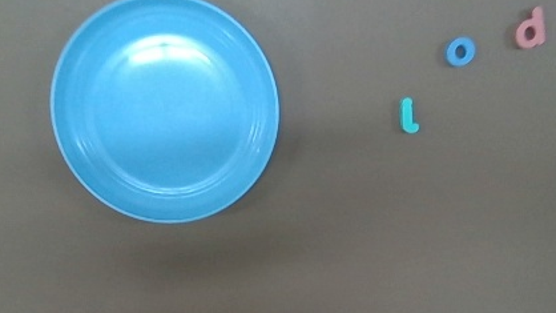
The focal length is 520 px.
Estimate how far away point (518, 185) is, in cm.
50.5
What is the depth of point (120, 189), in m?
0.481
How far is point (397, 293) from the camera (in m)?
0.537
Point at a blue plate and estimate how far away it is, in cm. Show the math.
Position in the image: (165, 99)
Opposite edges: (51, 107), (277, 107)
Size in the image = 277 - 51 = 226 px
Physical size: about 19.6 cm
Distance from the camera = focal length * physical size / size in the image = 520 * 19.6 / 226 = 45.1 cm
